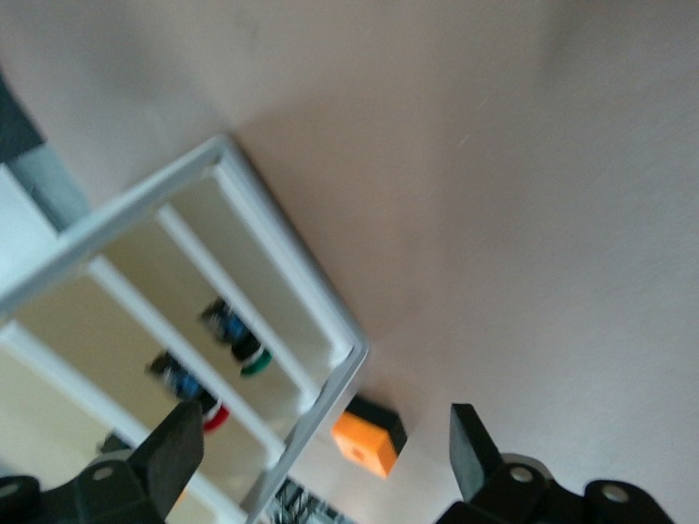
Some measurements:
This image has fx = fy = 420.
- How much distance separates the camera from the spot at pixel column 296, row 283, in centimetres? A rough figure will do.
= 44
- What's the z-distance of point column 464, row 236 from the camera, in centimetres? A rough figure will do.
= 31
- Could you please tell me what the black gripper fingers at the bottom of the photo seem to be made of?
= They seem to be made of dark plastic or metal, with metal screws or bolts.
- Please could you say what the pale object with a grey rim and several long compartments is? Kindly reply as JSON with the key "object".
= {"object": "divided tray"}
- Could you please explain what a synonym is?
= A synonym is a word that has the same or nearly the same meaning as another word.
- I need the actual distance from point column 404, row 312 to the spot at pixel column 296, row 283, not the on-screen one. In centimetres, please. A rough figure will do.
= 12
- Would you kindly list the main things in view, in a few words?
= Divided tray, small bottle-like items, two-tone block, gripper fingers, plain surface.
